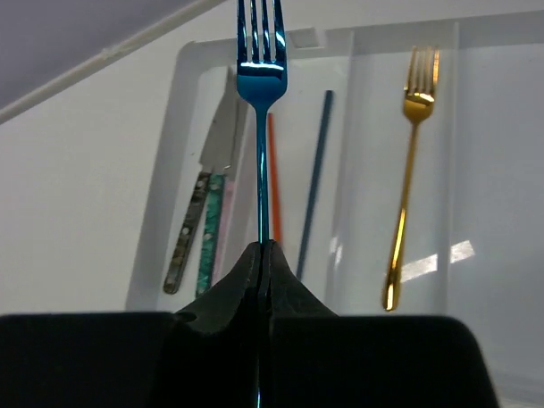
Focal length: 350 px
### What's the additional depth of the gold fork at (411, 167) compared with the blue fork at (261, 78)?
(A) 5 cm
(B) 13 cm
(C) 8 cm
(D) 3 cm
(B) 13 cm

### Is it the tray at (392, 35) or point (515, 241) that's farther from the camera?
(A) the tray at (392, 35)
(B) point (515, 241)
(A) the tray at (392, 35)

### Depth reading at point (322, 45)?
(A) 81 cm
(B) 32 cm
(C) 51 cm
(D) 20 cm
(B) 32 cm

